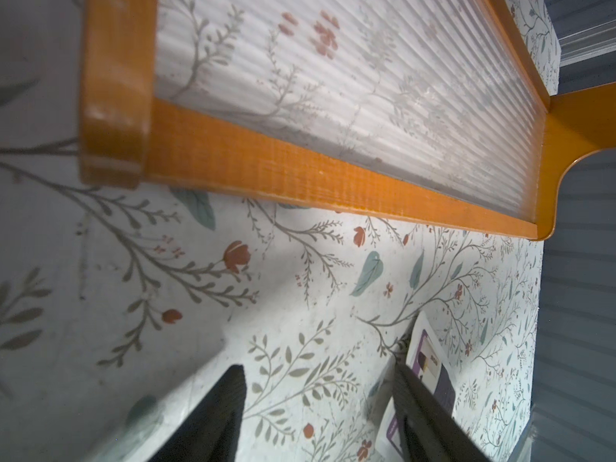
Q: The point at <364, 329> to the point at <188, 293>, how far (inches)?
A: The distance is about 4.4 in.
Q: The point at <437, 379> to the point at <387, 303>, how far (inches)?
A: The distance is about 4.7 in.
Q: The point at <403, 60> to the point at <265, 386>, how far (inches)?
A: The distance is about 7.8 in.
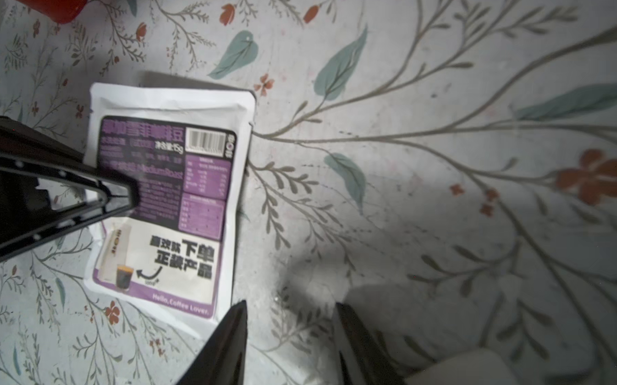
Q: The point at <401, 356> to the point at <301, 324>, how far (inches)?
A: The distance is about 1.6 in.
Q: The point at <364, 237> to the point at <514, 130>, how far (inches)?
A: The distance is about 2.4 in.
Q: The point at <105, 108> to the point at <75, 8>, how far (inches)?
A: The distance is about 5.4 in.
